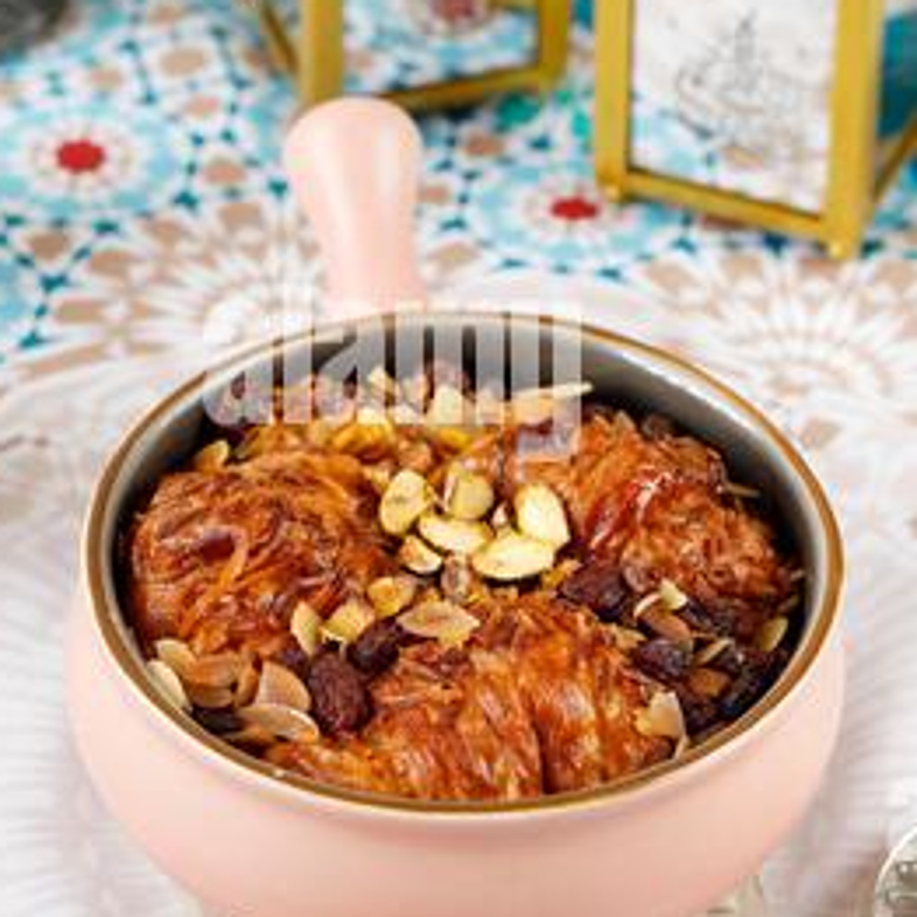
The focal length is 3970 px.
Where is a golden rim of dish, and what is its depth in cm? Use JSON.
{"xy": [463, 806], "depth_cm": 76.0}
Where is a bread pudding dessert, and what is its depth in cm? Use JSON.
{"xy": [460, 589], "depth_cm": 82.5}
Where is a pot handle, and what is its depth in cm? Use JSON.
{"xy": [358, 201], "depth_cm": 92.3}
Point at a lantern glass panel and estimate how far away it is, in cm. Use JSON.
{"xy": [733, 40], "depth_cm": 102.0}
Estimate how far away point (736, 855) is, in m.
0.795
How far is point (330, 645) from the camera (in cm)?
81.4
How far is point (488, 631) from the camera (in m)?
0.808
